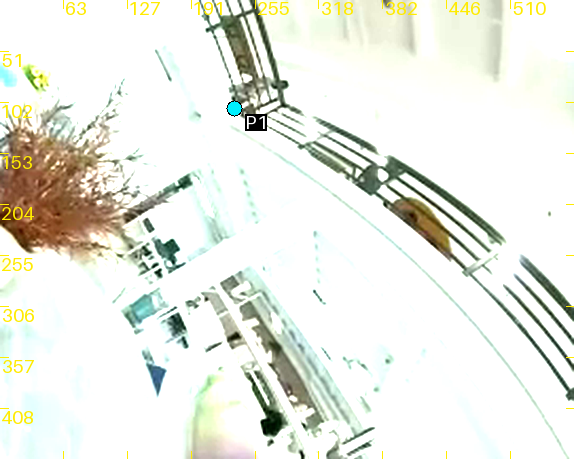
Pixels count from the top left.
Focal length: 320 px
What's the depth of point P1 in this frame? Depth: 5.17 meters.
